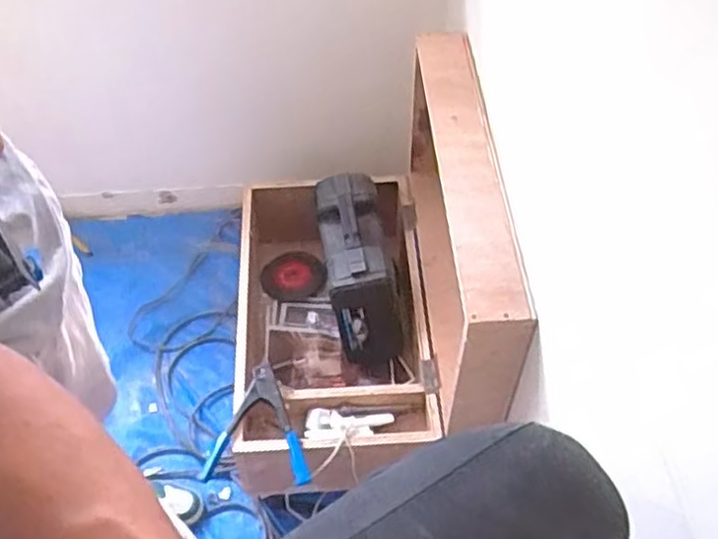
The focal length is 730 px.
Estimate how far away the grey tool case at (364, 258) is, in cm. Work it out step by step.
Edges: (345, 174), (374, 365)
Physical size ≈ 43.1 cm
Apparent size = √((374 − 345)² + (365 − 174)²) = 193 px
Distance from the camera = focal length × physical size ÷ apparent size = 730 × 43.1 ÷ 193 = 163.0 cm
